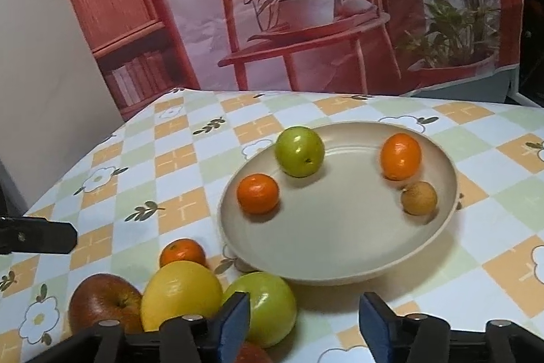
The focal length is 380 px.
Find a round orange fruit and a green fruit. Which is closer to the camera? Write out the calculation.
Round orange fruit: pixel (401, 154), depth ≈ 31.1 cm
Green fruit: pixel (274, 310), depth ≈ 21.6 cm
Compare the depths: 21.6 < 31.1
Closer to the camera: green fruit
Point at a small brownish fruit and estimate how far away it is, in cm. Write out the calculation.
Location: (419, 198)
Endpoints: (401, 204), (436, 193)
Size in pixels = √((436 - 401)² + (204 - 193)²) = 37 px
Physical size ≈ 2.8 cm
Depth = focal length × physical size / size in pixels = 380 × 2.8 / 37 = 28.8 cm
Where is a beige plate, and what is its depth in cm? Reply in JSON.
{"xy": [339, 225], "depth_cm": 30.3}
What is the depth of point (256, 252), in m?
0.29
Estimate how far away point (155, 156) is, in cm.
47.7
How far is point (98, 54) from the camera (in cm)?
74.4
